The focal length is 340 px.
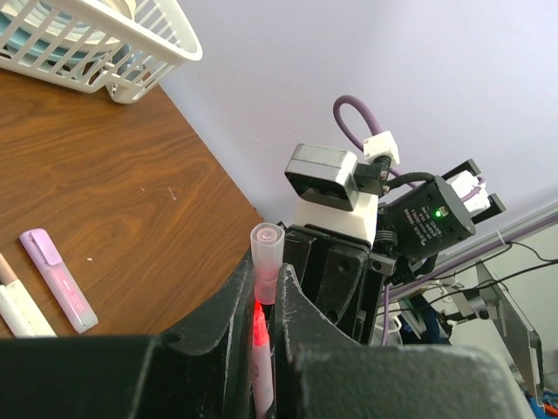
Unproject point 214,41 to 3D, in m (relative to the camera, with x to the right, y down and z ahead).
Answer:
(-0.158, -0.382, 0.755)

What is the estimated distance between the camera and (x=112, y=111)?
567 millimetres

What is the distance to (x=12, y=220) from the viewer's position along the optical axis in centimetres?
34.6

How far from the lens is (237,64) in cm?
76.1

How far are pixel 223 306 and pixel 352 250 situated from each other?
13.4cm

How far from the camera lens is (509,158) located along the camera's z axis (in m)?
0.702

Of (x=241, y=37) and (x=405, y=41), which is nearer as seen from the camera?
(x=405, y=41)

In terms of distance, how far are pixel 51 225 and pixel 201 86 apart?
52.8 cm

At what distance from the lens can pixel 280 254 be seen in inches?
5.30

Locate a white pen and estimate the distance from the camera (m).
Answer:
[17, 307], 0.303 m

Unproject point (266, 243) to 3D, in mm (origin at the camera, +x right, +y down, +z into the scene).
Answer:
(-7, 12, 130)

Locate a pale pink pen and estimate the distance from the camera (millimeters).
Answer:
(59, 281), 339 millimeters

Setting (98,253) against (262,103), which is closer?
(98,253)

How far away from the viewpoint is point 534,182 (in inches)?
27.87

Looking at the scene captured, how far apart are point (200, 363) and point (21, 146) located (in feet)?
1.500

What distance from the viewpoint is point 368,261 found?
0.716ft

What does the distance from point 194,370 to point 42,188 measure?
0.427m

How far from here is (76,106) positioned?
504 mm

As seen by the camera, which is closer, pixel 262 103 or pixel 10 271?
pixel 10 271

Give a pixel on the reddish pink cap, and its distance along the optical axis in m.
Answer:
(266,253), 0.131 m
